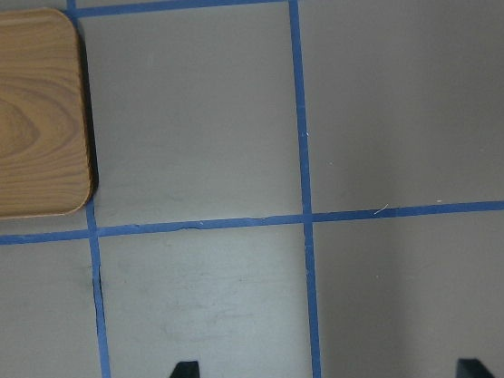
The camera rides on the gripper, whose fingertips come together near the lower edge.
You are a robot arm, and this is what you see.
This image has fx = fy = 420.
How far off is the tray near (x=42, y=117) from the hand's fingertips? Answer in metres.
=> approx. 0.449 m
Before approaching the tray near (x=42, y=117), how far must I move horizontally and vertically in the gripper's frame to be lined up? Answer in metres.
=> left by 0.288 m, then up by 0.137 m
